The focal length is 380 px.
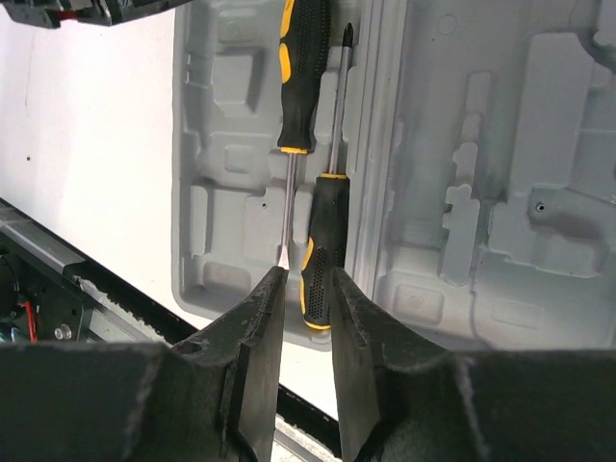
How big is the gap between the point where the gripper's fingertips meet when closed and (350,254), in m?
0.050

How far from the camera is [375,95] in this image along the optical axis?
0.587 ft

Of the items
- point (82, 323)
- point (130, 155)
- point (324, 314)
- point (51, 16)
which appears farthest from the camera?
point (82, 323)

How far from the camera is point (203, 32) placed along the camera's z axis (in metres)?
0.228

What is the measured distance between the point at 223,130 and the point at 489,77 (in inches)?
5.86

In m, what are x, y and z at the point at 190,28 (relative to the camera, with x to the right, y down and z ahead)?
(-0.072, -0.120, 0.222)

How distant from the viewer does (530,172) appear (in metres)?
0.163

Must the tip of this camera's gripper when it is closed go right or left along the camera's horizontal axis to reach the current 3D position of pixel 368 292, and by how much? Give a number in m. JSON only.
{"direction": "right", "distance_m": 0.031}

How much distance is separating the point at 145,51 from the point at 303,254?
17.8 centimetres

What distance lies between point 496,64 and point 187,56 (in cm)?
17.0

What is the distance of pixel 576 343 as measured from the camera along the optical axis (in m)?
0.175

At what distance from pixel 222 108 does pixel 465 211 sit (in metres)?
0.146

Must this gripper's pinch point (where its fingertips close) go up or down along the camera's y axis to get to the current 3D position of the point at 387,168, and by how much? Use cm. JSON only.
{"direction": "up", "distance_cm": 4.7}

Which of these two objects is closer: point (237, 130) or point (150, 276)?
point (237, 130)

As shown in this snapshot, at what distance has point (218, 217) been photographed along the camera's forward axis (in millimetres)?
236

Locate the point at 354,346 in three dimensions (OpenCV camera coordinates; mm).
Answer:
(9, 24, 77)

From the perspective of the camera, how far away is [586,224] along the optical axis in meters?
0.162

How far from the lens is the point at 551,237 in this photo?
0.162 metres

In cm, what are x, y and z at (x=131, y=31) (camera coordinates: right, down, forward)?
(-12.4, -13.7, 25.6)

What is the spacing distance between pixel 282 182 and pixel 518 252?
0.124m

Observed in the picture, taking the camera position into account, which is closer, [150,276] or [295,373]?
[295,373]

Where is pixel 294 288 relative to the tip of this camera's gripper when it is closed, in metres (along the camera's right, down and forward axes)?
(-0.008, 0.017, 0.074)

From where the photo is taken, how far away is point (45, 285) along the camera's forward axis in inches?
12.63

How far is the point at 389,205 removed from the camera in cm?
18.7

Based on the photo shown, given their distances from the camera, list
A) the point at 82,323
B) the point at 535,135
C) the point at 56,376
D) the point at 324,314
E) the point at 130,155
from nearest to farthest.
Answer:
the point at 56,376, the point at 535,135, the point at 324,314, the point at 130,155, the point at 82,323

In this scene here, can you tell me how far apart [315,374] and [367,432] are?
185mm

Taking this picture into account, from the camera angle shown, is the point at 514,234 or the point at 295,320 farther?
the point at 295,320
